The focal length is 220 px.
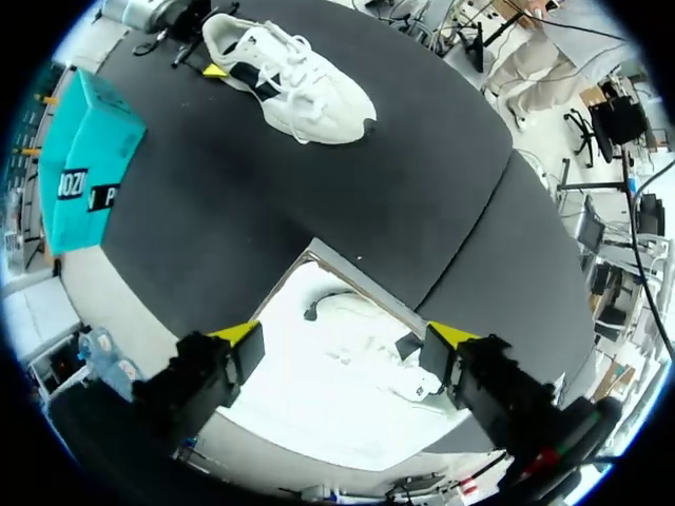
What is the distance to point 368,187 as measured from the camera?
0.29m

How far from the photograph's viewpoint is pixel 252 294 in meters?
0.30

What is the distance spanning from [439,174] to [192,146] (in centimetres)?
38.2

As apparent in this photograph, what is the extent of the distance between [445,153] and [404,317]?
248 millimetres

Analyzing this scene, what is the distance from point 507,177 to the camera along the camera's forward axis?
30.1cm

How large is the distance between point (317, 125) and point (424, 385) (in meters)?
0.35

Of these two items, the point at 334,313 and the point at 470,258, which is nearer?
the point at 334,313

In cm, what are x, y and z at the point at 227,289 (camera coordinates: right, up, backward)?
(-17.2, -6.2, -29.9)

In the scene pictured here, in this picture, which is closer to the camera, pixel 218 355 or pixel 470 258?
pixel 218 355

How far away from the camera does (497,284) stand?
0.33 meters

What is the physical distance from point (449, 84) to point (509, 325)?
0.48 m

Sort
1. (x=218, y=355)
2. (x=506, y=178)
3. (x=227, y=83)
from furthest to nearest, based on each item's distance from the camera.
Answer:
(x=506, y=178) > (x=227, y=83) > (x=218, y=355)

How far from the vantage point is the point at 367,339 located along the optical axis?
0.24 m

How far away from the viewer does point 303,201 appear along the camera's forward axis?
0.947 ft

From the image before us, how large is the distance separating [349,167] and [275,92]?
0.14 meters

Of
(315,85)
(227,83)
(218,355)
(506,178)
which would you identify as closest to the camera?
(218,355)

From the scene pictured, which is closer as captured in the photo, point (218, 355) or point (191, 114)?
point (218, 355)

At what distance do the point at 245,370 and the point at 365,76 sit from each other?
376 millimetres

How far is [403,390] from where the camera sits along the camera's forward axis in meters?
0.24

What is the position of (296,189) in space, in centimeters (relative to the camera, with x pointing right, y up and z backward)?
(-6.0, 7.9, -28.6)

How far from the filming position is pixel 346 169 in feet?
0.94

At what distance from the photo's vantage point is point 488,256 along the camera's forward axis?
31.8 cm

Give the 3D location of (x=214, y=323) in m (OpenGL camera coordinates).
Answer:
(-0.207, -0.122, -0.305)
